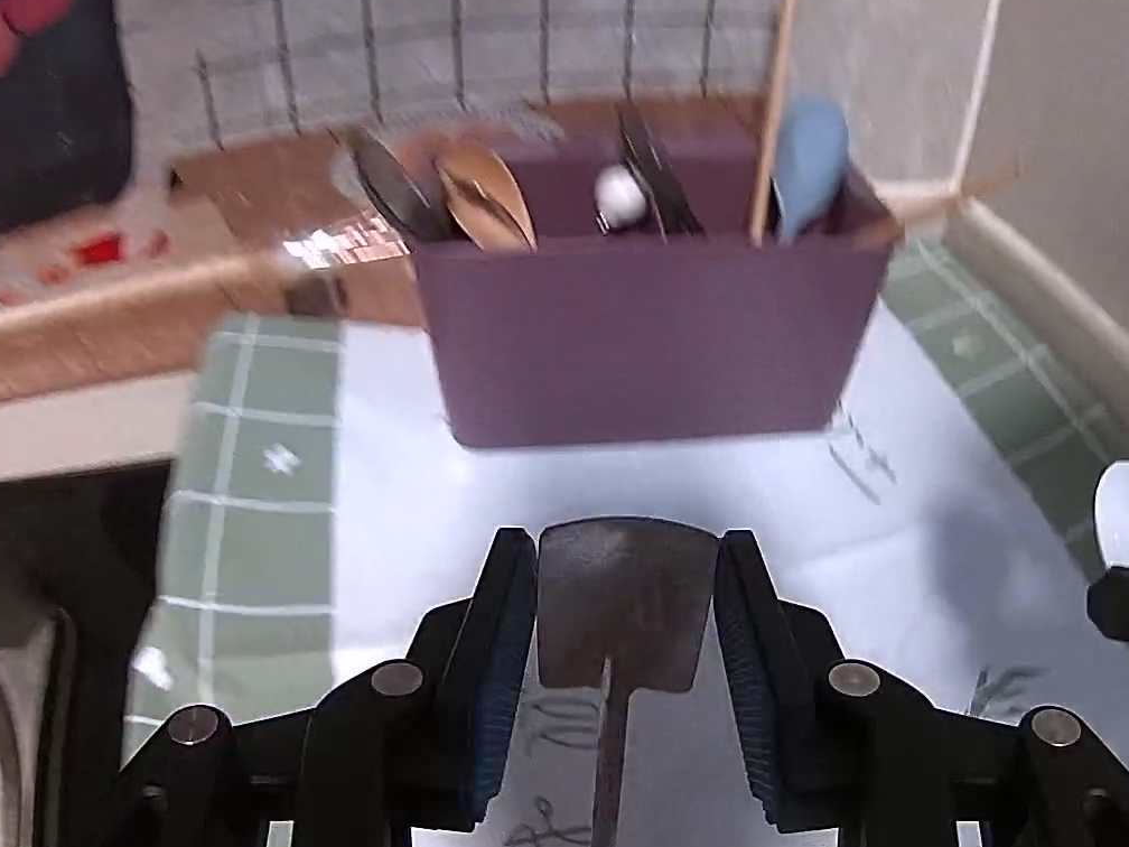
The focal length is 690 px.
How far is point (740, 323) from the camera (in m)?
0.26
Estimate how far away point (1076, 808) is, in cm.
4.7
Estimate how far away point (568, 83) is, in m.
0.31
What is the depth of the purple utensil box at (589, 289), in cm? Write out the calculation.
Actual size ≈ 17.8 cm
Opposite edges: (421, 297), (884, 276)
Size in pixels = √((884 - 421)² + (297 - 276)²) = 463 px
Distance from the camera = focal length · actual size / size in pixels = 690 · 17.8 / 463 = 26.5 cm
